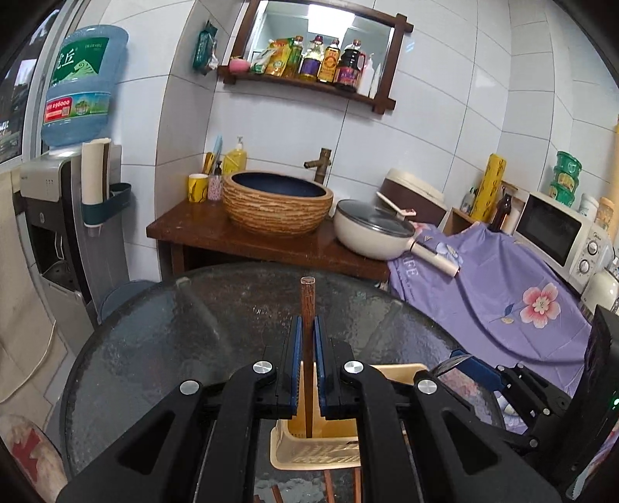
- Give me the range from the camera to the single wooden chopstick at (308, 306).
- Maybe 12.0 centimeters.
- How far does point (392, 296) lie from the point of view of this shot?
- 59.5 centimeters.
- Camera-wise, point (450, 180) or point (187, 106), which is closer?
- Point (187, 106) is nearer.
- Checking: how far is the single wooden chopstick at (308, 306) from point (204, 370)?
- Around 27.6 centimeters, point to point.
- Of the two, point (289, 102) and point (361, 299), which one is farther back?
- It's point (289, 102).
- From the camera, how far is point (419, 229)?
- It's 80.9 centimeters away.
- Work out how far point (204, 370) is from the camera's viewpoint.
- 30.1 centimeters or so.
